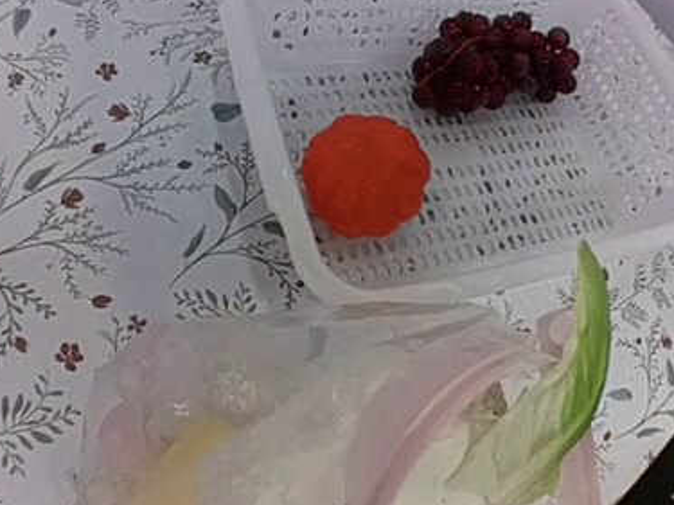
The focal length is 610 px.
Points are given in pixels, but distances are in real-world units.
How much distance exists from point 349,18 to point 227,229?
0.18 metres

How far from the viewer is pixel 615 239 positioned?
343mm

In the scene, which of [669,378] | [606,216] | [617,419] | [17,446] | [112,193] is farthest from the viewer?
[606,216]

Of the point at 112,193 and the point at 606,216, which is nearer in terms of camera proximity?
the point at 112,193

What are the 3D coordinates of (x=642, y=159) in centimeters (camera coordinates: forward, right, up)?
(46.2, 25.4, 7.6)

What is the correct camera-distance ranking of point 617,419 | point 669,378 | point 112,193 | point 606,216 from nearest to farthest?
point 112,193 < point 617,419 < point 669,378 < point 606,216

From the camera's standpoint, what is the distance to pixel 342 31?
1.461 feet

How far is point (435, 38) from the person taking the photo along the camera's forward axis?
1.579ft

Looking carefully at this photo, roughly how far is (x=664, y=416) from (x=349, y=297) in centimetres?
30.5

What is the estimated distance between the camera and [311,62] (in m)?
0.46

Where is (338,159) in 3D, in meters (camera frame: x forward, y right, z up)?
(0.364, 0.001, 0.056)

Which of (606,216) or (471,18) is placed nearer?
(471,18)

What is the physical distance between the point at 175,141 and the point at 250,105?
0.12m

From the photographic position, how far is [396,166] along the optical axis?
1.212 feet

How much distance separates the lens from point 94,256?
36.6 cm

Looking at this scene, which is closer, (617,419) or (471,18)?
(617,419)

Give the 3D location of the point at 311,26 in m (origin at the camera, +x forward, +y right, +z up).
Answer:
(0.430, -0.019, 0.166)

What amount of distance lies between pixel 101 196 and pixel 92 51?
0.419 feet

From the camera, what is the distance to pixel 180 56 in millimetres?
443

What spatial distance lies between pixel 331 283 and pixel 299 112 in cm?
20.1

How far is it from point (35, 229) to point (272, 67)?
0.21 metres

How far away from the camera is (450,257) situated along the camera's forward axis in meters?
0.43

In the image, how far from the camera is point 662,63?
43.5 centimetres
